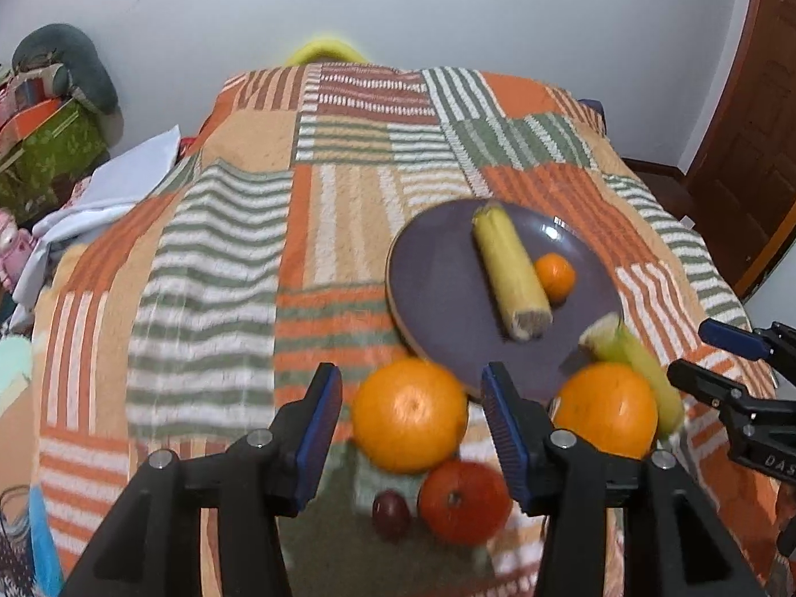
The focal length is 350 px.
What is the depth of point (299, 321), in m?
0.234
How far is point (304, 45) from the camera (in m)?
1.002
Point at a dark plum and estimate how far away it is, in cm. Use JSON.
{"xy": [393, 514], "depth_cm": 15.1}
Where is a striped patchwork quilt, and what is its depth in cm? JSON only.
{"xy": [230, 268], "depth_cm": 25.5}
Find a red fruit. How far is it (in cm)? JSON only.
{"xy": [463, 503], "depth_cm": 13.9}
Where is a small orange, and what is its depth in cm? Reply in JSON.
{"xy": [554, 275], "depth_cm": 25.2}
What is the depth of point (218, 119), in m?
0.439
